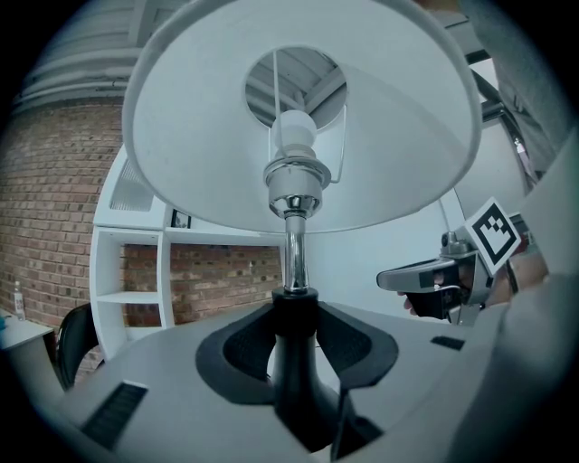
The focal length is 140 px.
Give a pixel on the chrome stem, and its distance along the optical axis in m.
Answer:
(294,253), 0.101 m

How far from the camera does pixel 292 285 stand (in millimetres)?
99

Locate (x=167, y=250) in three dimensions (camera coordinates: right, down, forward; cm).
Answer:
(-54.5, 7.7, 48.5)

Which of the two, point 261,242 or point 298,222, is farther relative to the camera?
point 261,242

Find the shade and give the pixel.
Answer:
[217, 136]

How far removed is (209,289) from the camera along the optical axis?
682 millimetres

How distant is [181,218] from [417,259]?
4.098ft

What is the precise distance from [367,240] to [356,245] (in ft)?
0.27

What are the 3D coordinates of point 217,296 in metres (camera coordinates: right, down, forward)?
(-0.427, 0.372, 0.702)

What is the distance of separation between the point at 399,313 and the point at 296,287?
2.946ft

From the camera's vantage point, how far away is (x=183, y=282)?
604 mm

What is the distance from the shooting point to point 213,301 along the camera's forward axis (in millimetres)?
680

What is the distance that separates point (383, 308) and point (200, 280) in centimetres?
108.2

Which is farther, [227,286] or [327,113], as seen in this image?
[327,113]

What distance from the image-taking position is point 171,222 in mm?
529

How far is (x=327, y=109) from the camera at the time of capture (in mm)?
1072

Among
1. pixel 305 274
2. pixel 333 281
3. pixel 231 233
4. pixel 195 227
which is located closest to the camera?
pixel 305 274

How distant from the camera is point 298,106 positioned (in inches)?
41.47

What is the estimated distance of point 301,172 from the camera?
0.10 metres
